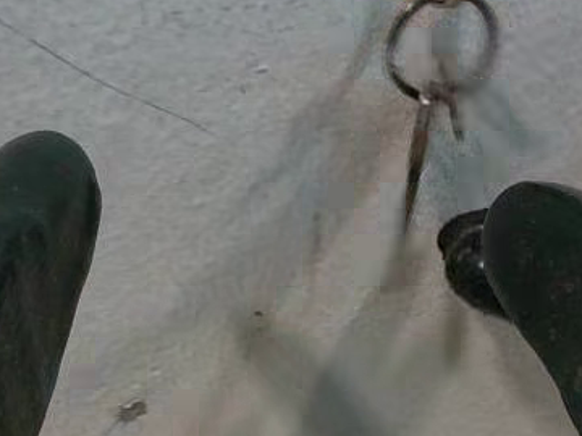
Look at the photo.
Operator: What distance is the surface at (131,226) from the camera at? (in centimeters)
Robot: The surface at (131,226) appears at a camera distance of 15.6 cm.
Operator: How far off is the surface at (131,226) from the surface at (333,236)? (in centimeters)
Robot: Measured in 3D, the distance from the surface at (333,236) to the surface at (131,226) is 5.6 cm.
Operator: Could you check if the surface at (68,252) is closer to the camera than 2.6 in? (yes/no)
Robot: No.
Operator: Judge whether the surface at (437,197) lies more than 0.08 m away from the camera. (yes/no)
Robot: Yes.
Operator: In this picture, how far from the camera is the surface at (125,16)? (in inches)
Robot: From the lens, the surface at (125,16) is about 5.1 in away.
